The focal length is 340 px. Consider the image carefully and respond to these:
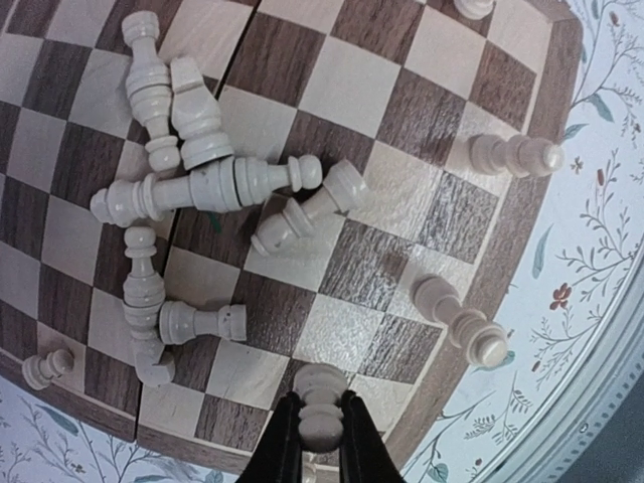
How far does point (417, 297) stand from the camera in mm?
132

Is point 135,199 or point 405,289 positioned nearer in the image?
point 135,199

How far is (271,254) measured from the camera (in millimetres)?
124

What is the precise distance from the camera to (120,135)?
0.109 metres

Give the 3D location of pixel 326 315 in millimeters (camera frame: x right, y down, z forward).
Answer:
(3, 31, 132)

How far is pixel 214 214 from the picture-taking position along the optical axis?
0.390 feet

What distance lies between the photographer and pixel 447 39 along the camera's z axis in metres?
0.114

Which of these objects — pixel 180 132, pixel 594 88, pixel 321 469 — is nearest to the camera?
pixel 321 469

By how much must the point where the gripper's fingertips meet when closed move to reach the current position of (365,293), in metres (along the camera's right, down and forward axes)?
(0.018, -0.030, 0.038)

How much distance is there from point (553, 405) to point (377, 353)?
0.181 m

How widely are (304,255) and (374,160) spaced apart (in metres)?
0.043

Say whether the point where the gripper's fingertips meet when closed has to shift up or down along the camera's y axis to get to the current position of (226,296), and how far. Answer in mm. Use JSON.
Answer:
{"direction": "up", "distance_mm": 29}

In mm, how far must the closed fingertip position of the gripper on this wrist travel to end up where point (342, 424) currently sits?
19

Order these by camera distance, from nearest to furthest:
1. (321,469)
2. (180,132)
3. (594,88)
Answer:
(321,469) < (180,132) < (594,88)

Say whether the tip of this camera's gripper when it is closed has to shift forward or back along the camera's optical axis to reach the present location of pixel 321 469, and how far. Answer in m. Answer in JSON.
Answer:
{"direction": "back", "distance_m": 0.030}

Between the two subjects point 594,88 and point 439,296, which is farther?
point 594,88

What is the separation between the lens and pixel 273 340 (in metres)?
0.131

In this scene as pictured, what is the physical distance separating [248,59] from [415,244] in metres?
0.093

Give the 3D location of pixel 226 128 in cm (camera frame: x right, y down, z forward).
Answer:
(-3.2, -3.8, 11.3)

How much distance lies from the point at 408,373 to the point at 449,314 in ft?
0.146

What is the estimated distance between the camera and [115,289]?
0.120 m

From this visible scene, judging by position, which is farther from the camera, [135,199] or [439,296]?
[439,296]

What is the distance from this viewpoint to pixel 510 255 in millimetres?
137

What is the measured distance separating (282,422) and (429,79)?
124 mm

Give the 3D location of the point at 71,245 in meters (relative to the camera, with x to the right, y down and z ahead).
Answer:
(-0.101, 0.003, 0.115)

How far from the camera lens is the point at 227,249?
12.2 centimetres

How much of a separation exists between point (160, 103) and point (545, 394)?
0.927 feet
